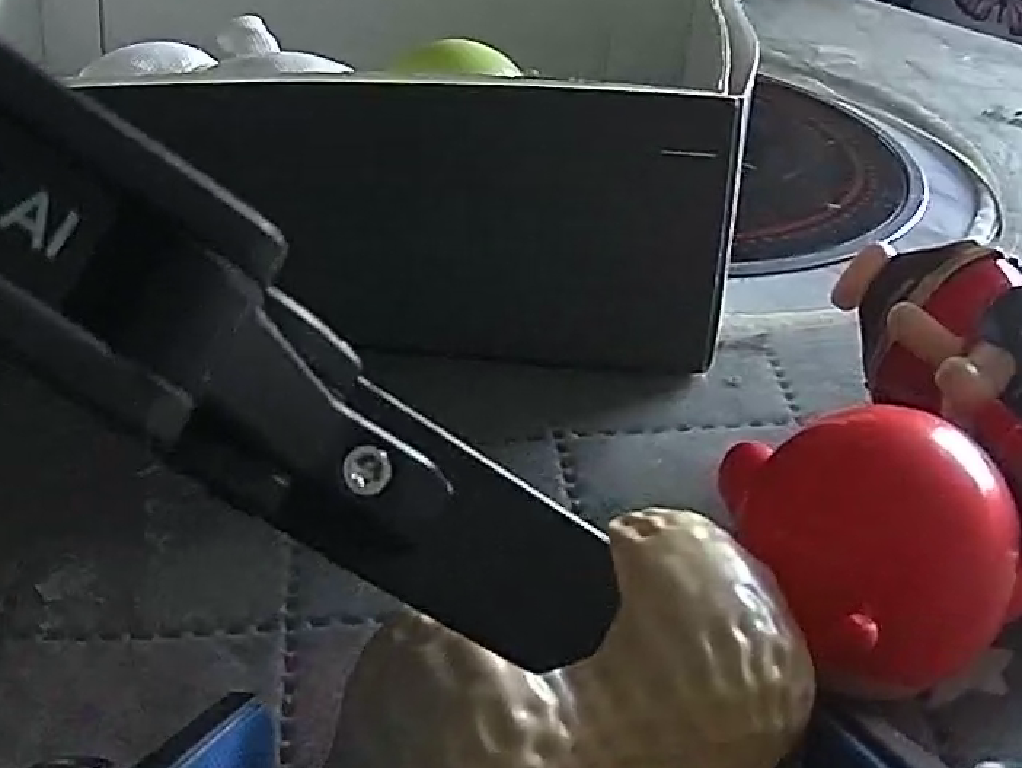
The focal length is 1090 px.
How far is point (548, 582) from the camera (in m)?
0.126
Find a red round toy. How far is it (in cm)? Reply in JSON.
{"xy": [888, 548], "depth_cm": 15.3}
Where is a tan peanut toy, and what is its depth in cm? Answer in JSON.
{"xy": [585, 725], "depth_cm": 12.9}
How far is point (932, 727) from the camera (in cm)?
17.8
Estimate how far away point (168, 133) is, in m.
0.230
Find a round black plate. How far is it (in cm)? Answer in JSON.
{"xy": [829, 172], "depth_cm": 38.5}
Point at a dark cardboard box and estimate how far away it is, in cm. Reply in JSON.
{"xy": [392, 261], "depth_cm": 24.8}
